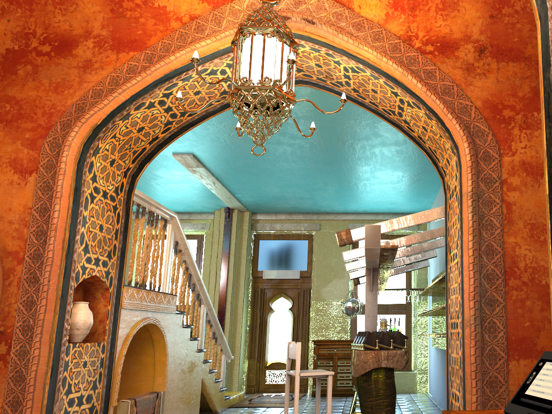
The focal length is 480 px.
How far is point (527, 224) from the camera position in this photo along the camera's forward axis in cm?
404

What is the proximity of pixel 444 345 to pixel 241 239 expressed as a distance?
229 inches

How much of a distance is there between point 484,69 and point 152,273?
474 centimetres

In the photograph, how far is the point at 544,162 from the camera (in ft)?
7.10

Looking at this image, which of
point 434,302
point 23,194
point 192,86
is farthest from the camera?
point 434,302

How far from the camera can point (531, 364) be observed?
373cm

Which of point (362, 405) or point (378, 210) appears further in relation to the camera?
point (378, 210)

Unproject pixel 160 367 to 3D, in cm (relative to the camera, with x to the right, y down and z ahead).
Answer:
(-148, 216, 685)

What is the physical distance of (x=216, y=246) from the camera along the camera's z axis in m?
12.4

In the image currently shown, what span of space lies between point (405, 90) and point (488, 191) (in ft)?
4.40

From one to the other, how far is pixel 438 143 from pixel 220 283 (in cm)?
790

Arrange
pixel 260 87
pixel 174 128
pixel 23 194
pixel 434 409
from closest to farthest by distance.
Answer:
pixel 260 87 → pixel 23 194 → pixel 174 128 → pixel 434 409

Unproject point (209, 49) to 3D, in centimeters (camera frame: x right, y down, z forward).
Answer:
(-63, -150, 504)

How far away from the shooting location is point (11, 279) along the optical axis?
189 inches

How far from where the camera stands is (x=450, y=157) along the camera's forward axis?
4.76 m

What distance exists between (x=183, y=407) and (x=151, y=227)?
9.13 ft

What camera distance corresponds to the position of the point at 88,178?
5227 mm

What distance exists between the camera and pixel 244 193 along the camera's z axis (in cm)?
1106

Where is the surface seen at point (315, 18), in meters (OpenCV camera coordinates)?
(0.36, -1.80, 4.82)

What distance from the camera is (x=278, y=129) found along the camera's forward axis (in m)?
3.74

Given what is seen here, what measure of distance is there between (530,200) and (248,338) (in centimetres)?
923

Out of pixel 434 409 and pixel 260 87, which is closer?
pixel 260 87

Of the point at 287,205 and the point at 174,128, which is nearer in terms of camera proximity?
the point at 174,128
